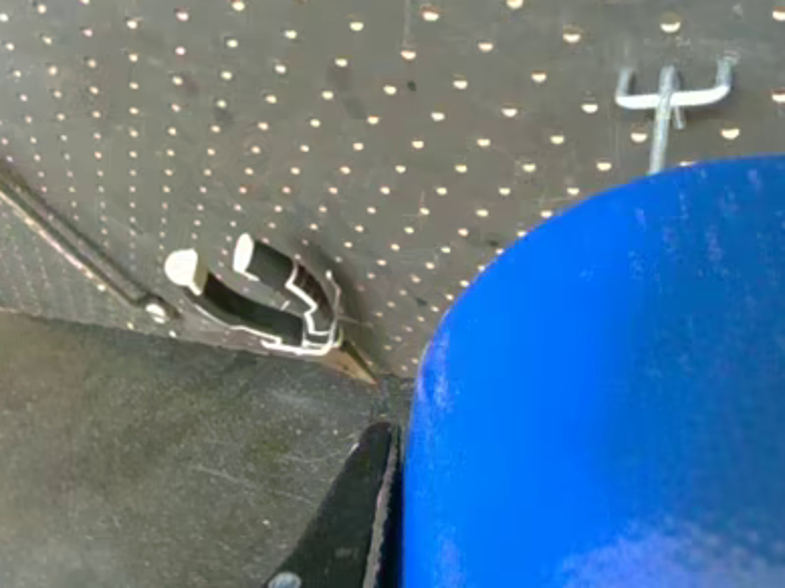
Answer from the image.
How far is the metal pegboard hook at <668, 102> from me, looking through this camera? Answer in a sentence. The z-distance from the camera to the metal pegboard hook at <668, 102> is 18.3 centimetres.
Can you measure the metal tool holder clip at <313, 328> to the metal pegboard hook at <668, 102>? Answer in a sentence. The distance from the metal tool holder clip at <313, 328> to the metal pegboard hook at <668, 102> is 21.5 centimetres.
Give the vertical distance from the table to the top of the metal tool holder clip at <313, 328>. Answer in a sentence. The top of the metal tool holder clip at <313, 328> is 18.6 centimetres above the table.
